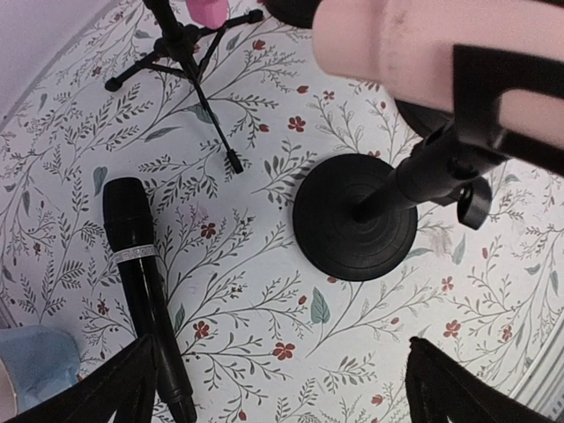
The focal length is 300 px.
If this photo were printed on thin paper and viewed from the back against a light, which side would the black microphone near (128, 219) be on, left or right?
right
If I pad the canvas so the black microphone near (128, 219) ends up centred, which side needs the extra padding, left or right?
left
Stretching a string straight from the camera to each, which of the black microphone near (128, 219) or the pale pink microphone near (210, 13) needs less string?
the pale pink microphone
